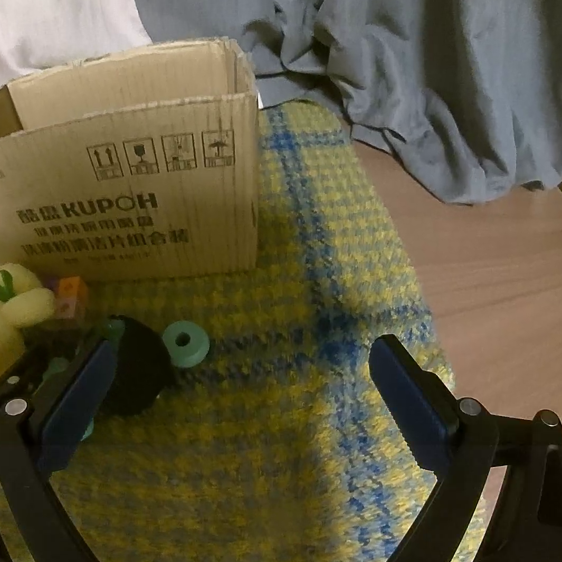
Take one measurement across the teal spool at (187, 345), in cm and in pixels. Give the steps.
True size: about 3.4 cm
Edges: (178, 320), (196, 366)
Size in pixels = sqrt((196 - 178)^2 + (366 - 320)^2) = 49 px
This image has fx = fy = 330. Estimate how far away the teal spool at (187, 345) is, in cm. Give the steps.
Depth = focal length * true size / size in pixels = 330 * 3.4 / 49 = 22.9 cm
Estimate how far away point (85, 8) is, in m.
0.31
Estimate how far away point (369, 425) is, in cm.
17.6
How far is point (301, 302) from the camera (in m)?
0.24
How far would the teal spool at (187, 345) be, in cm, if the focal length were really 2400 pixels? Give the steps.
Depth = focal length * true size / size in pixels = 2400 * 3.4 / 49 = 166.5 cm
